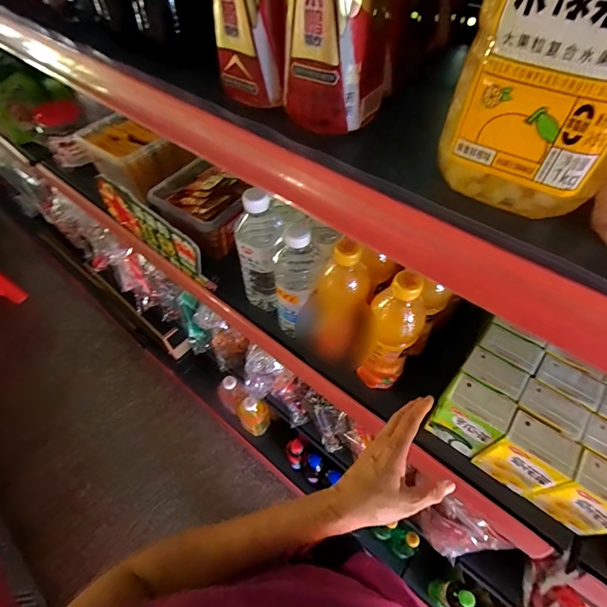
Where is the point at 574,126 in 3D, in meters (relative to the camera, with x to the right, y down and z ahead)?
(0.127, -0.083, 0.170)

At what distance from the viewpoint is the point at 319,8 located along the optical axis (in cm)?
22.3

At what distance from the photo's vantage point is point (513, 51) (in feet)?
0.547

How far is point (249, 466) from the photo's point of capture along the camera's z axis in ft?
4.574

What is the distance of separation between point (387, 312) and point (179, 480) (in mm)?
1327

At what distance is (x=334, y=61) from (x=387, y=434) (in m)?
0.360

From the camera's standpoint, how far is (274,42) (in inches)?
10.66

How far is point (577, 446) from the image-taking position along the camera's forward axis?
0.375 meters

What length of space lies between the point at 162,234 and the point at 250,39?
409 millimetres

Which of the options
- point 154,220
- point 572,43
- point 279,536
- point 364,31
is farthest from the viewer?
point 154,220

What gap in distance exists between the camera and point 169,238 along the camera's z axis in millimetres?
613

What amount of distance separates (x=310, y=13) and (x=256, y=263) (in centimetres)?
31.8

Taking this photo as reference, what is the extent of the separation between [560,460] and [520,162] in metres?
0.326

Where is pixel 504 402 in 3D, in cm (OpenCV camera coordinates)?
(22.2, 11.0, 40.2)

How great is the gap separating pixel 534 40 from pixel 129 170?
27.56 inches

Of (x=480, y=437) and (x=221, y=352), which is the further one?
(x=221, y=352)

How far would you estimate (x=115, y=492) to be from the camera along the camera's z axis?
1.400 meters

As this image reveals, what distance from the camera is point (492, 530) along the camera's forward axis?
1.989ft

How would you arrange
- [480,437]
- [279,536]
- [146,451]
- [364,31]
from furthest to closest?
[146,451] → [480,437] → [279,536] → [364,31]

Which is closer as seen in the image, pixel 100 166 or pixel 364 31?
pixel 364 31

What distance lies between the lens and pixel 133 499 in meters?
1.367

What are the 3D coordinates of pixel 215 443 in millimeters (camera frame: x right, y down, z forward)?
(-346, 548, 1425)

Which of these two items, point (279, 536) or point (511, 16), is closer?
point (511, 16)
